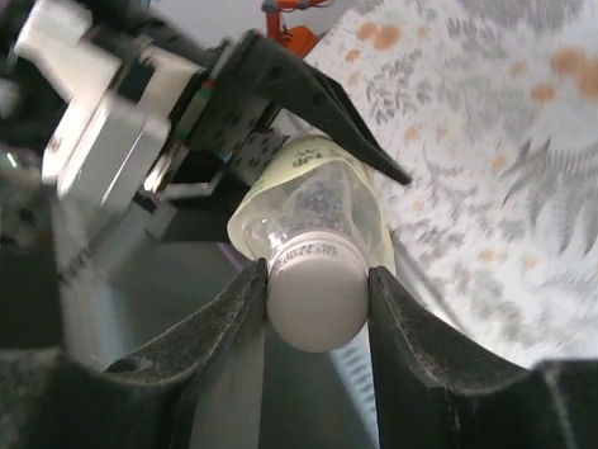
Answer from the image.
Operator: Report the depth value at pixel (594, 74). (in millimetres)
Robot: 455 millimetres.
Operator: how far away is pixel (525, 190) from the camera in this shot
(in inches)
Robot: 18.4 inches.
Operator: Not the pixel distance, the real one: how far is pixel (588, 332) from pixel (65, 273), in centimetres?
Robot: 93.8 centimetres.
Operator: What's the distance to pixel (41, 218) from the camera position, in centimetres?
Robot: 118.4 centimetres.
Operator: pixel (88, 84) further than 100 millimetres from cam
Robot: Yes.
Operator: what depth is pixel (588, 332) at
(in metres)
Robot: 0.398 metres.
